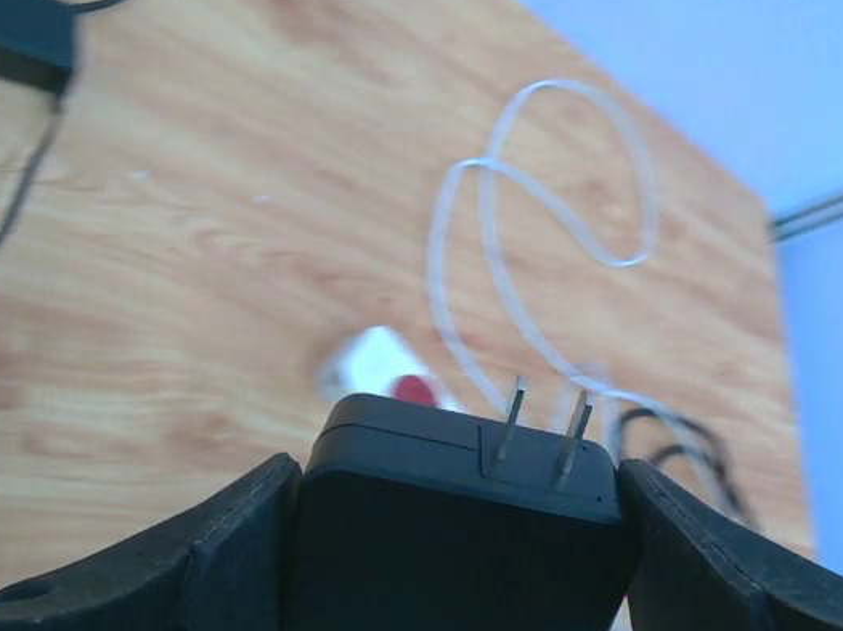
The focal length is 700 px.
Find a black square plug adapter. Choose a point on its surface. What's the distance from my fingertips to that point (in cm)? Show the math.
Where the fingertips would meet: pixel (463, 469), depth ≈ 14.9 cm
Black square plug adapter: pixel (450, 591), depth ≈ 12.4 cm
Forward = object depth - fingertip depth = 12.4 - 14.9 = -2.5 cm
Right of the fingertips ≈ -0.2 cm
Down from the fingertips ≈ 1.9 cm
Straight-line distance = sqrt(forward^2 + right^2 + down^2) = sqrt((-2.5)^2 + (-0.2)^2 + 1.9^2) = 3.1 cm
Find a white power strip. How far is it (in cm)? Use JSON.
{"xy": [379, 362], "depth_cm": 37.5}
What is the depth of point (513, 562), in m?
0.12
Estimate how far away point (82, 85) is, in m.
0.33
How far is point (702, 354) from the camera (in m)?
0.69
